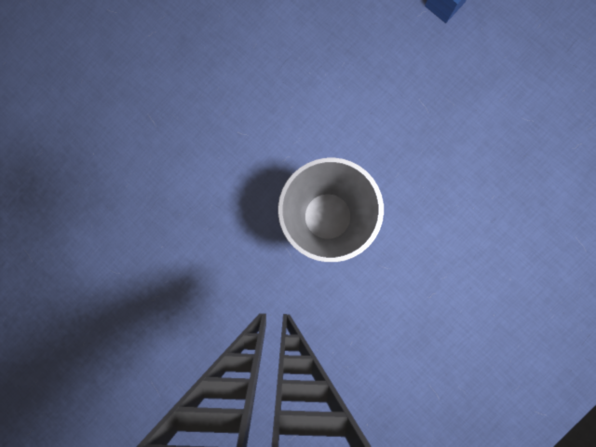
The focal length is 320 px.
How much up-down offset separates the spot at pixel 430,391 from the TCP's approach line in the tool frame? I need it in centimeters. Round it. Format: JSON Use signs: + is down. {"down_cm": 17}
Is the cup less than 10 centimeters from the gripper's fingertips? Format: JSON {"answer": false}
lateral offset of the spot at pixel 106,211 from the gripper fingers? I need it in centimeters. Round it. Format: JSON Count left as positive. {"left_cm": 21}
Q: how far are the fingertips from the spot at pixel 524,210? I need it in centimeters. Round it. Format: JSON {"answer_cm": 30}
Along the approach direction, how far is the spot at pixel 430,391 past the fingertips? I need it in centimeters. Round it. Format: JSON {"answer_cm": 12}
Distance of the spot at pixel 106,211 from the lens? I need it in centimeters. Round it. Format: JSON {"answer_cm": 37}
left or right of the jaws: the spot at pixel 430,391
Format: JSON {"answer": "right"}
